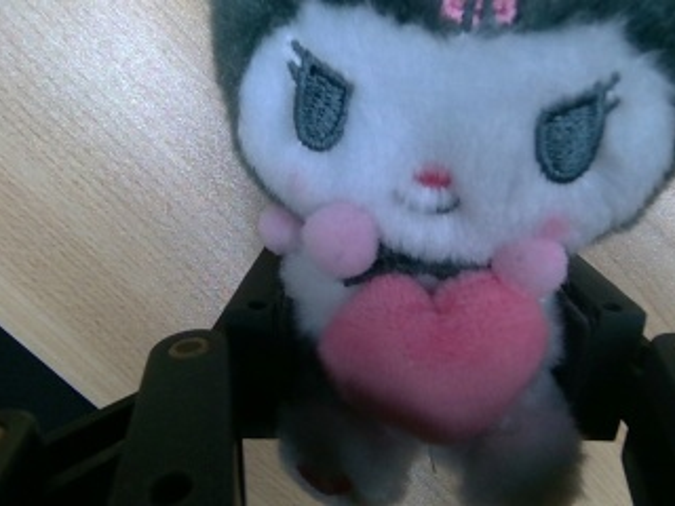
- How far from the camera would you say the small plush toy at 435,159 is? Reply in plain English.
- Around 58 millimeters.
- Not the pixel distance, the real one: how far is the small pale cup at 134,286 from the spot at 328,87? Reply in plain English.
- I can't find the small pale cup in this picture.
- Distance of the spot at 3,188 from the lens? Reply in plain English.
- It's 109 millimeters away.
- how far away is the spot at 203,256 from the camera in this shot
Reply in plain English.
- Estimated at 109 millimeters.
